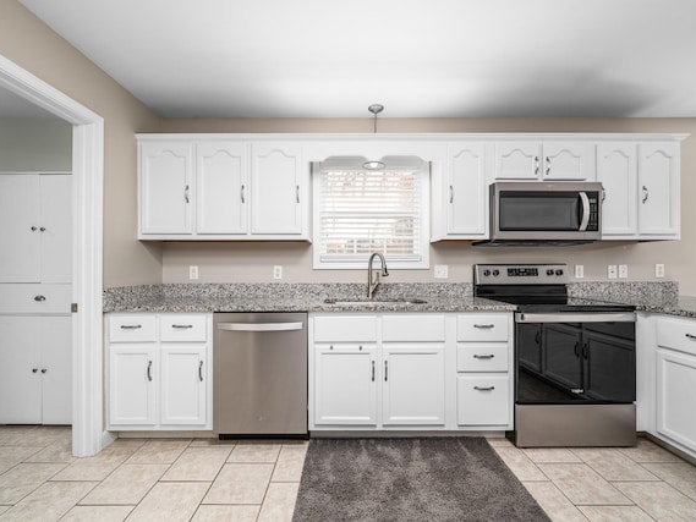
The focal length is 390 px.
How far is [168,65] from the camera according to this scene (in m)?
2.47

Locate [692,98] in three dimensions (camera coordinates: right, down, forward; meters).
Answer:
(2.60, -1.22, 2.91)

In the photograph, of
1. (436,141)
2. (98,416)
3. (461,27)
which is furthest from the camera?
(436,141)

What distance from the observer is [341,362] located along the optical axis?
8.44 feet

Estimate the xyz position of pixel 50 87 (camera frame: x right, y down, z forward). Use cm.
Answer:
(-160, -93, 209)

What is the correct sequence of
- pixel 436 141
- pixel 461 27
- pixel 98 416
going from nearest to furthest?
pixel 461 27, pixel 98 416, pixel 436 141

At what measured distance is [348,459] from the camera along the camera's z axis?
2.34 meters

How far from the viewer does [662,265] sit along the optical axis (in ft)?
10.6

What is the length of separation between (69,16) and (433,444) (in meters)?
3.21

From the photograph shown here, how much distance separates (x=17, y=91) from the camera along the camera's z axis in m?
1.96

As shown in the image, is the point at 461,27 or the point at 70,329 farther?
the point at 70,329

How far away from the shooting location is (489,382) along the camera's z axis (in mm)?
2559

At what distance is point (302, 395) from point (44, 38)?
2497 mm

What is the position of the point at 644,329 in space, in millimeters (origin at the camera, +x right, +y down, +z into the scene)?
(1938, 448, 2536)

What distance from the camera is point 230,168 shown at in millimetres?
2910

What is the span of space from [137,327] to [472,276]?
254cm

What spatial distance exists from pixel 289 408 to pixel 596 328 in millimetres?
2057

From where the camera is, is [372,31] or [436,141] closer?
[372,31]

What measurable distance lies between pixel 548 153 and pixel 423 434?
222 cm

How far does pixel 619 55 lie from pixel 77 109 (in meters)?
3.26

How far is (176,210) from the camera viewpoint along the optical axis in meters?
2.91

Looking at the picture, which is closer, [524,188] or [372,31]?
[372,31]

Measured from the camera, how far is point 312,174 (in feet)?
10.7
